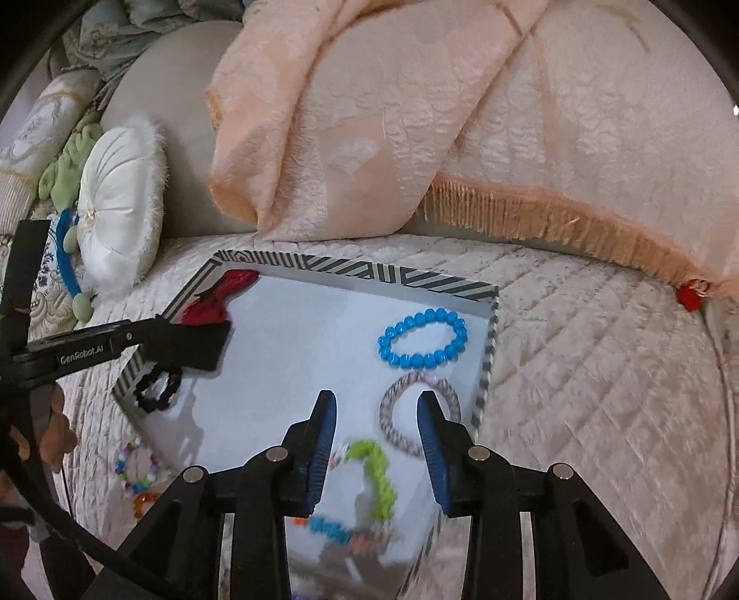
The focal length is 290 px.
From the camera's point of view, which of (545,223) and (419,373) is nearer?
(419,373)

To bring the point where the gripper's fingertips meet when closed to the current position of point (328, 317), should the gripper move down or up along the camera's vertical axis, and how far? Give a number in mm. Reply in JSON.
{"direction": "up", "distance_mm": 45}

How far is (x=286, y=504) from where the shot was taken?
6.4cm

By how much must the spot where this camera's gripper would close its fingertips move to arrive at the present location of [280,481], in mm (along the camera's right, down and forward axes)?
(-27, 7, -60)

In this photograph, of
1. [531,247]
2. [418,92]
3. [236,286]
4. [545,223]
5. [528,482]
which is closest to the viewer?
[528,482]

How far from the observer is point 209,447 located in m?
0.196

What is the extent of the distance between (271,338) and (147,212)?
0.367m

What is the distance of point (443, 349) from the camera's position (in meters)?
0.218

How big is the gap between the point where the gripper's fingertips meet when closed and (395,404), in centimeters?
7.2

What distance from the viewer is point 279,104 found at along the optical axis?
23.8 cm

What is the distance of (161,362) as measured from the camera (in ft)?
0.768

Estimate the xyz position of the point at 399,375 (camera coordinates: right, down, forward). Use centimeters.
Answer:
(2.1, 3.6, 21.1)

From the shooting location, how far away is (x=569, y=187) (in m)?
0.199

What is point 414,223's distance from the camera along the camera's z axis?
1.001 ft

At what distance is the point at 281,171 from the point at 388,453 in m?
0.338

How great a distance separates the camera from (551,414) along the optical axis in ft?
0.551

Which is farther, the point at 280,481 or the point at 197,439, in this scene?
the point at 197,439

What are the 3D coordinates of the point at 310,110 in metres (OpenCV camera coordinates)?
(-0.070, -0.246, 0.249)

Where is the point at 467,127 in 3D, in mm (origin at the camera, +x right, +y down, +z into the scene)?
(85, -179, 199)

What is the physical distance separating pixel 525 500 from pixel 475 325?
0.575ft

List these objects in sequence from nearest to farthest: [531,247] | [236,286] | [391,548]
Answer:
[391,548] < [531,247] < [236,286]

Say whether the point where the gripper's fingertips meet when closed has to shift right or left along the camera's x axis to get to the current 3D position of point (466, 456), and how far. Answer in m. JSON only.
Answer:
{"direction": "right", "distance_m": 0.027}

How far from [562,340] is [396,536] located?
0.195 meters

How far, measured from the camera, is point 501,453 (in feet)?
0.530

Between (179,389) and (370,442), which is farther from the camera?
(179,389)

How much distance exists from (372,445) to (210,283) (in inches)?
11.27

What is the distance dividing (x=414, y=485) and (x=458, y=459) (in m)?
0.103
